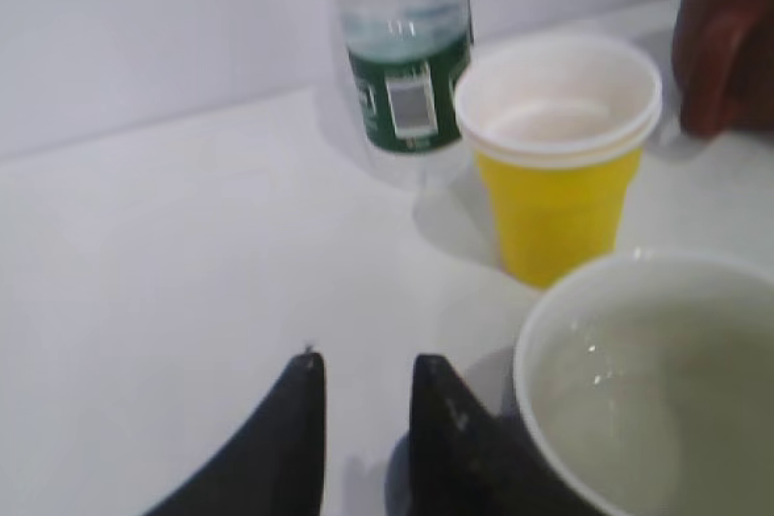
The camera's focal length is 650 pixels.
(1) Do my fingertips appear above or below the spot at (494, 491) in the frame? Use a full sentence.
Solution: The fingertips appear above the spot at (494, 491) in the frame.
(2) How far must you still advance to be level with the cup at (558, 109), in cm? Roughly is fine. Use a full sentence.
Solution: The along-axis distance from the fingertips to the cup at (558, 109) works out to 17 cm.
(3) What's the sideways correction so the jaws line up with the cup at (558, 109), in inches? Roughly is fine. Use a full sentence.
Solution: For the fingers to line up with the cup at (558, 109), the hand should shift 3 in right.
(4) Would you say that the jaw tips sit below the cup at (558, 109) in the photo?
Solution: Yes.
